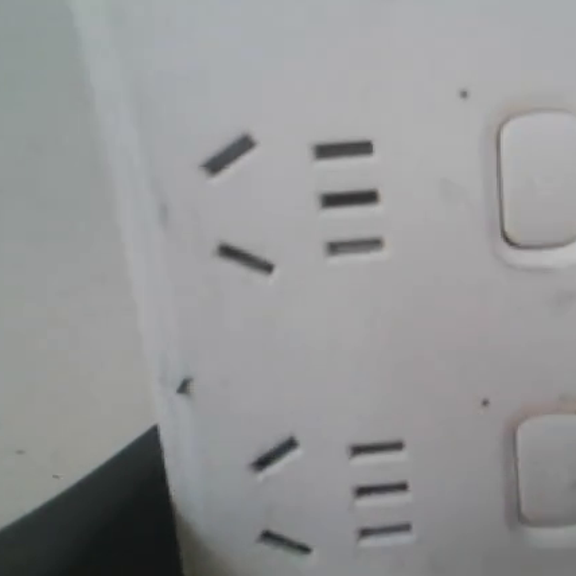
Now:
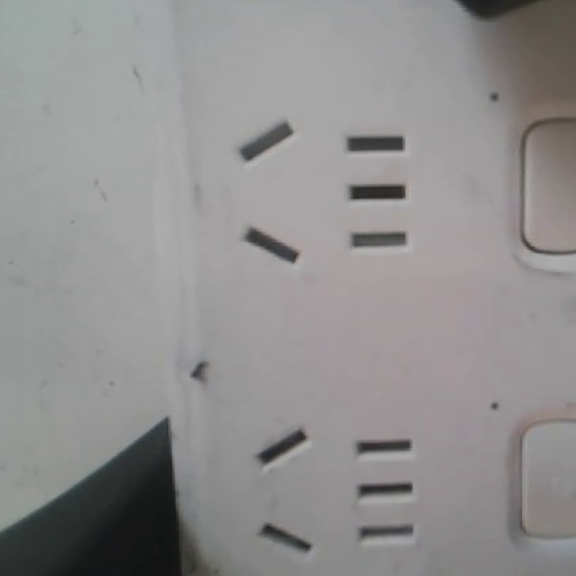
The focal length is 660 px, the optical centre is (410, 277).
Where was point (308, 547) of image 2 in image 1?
on the gripper
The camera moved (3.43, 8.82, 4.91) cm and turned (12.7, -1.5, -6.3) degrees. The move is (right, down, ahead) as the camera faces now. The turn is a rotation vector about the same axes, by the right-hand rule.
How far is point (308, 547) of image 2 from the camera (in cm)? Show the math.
In image 1: it moves with the camera, so can't triangulate
Estimated depth ≈ 7.4 cm
